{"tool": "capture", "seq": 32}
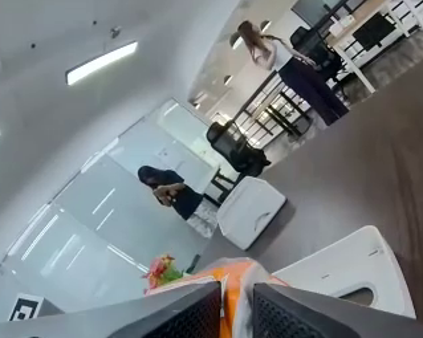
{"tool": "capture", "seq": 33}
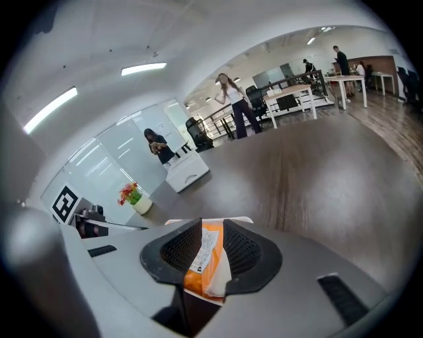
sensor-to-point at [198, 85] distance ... 9.1 ft.
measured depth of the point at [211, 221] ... 0.6 ft.
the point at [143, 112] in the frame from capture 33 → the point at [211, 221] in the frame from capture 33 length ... 11.5 ft.
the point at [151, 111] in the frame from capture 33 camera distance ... 8.3 ft.
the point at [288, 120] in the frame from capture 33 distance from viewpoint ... 6.3 ft.
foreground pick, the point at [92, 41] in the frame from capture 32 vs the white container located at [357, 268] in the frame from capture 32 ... The white container located at [357, 268] in the frame from capture 32.
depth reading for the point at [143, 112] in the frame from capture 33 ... 7.8 ft.
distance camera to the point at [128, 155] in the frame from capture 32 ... 10.4 ft.
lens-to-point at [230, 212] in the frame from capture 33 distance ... 0.8 ft.
